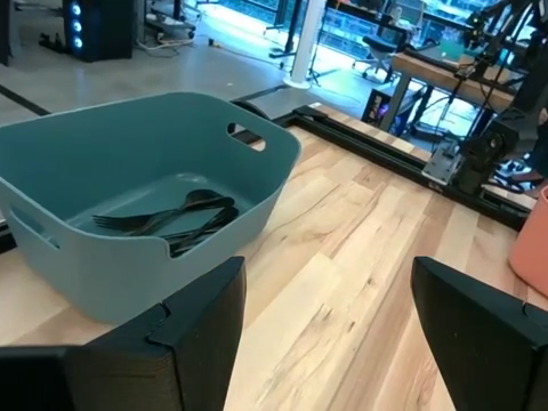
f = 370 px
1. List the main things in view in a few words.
Bin, black utensils, wooden table, gripper jaws, robot arm, office chairs
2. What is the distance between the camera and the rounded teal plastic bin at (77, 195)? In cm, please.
approximately 39.6 centimeters
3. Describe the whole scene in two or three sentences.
A teal plastic bin holding black utensils sits on a light wooden tabletop, with part of a pinkish-orange object at the right edge. Black gripper jaws frame the bottom of the view, and a robotic arm is mounted at the table's far side. Behind it is a workspace with desks, chairs, a white pillar and large windows.
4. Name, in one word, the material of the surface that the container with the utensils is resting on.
Wood
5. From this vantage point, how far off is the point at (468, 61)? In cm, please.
approximately 205.2 centimeters
